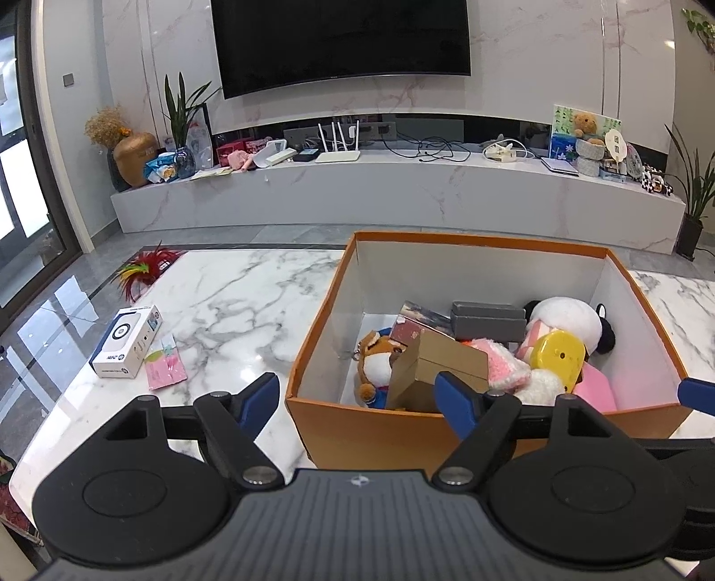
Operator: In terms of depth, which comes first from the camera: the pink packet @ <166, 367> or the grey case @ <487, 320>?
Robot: The grey case.
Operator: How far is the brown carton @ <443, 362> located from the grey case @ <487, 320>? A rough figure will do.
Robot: 106 mm.
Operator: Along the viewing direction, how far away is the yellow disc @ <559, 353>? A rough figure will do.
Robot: 242 mm.
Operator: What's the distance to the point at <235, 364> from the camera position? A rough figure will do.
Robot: 361 mm.
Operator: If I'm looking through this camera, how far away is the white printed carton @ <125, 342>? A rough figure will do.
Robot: 354 mm.
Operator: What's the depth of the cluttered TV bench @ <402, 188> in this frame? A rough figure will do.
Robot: 1365 mm.
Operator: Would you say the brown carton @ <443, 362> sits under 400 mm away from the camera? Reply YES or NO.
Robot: YES.
